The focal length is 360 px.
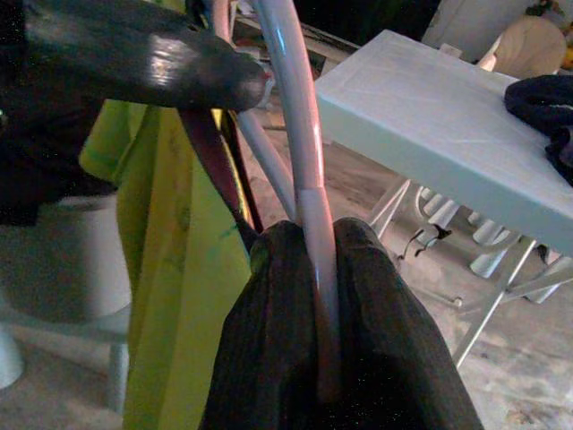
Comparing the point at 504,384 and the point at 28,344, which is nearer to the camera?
the point at 28,344

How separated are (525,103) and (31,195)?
0.762 metres

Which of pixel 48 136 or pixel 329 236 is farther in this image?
pixel 48 136

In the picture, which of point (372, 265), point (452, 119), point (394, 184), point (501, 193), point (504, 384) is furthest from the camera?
point (504, 384)

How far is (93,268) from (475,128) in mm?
571

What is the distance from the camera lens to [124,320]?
62.4 centimetres

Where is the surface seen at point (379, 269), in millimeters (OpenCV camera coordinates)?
(18, 11, 69)

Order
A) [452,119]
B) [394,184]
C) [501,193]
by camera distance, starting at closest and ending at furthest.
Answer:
[501,193], [452,119], [394,184]

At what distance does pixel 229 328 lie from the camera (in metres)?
0.063

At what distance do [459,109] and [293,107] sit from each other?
55.9 centimetres

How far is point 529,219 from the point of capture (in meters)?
0.394

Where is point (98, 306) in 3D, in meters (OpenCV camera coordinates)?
(-0.305, 0.160, 0.589)

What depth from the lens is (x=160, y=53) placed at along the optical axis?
95 millimetres

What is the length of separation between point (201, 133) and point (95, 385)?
0.894 m

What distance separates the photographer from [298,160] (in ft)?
0.264

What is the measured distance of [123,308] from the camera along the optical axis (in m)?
0.635

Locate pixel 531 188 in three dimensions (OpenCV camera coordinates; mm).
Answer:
(271, -23, 395)

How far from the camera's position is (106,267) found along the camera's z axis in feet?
1.707

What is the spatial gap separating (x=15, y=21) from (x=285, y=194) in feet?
0.231

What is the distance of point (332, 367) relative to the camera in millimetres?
67

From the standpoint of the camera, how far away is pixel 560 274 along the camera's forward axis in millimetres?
761

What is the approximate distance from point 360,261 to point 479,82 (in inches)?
34.97
